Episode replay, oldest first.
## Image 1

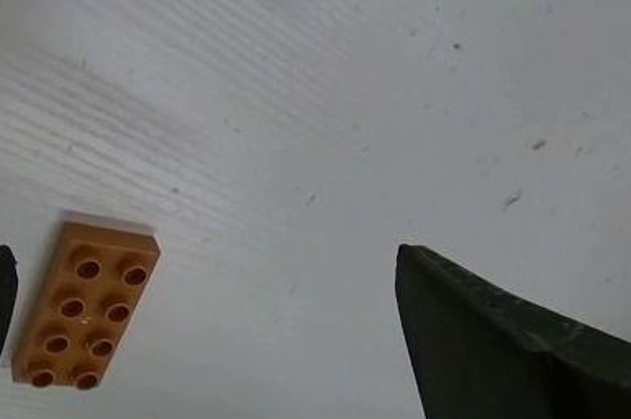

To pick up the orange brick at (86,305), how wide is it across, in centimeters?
3cm

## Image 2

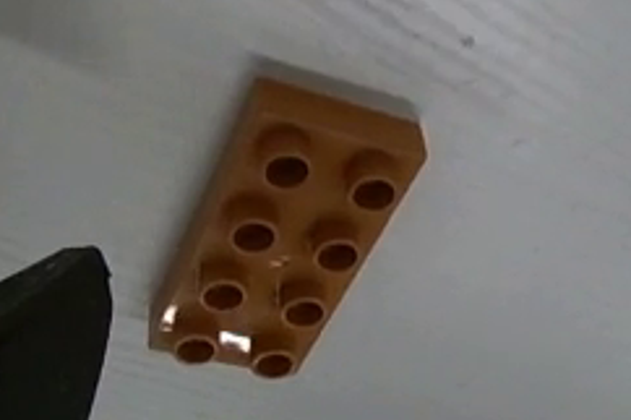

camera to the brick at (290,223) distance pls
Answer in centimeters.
18cm

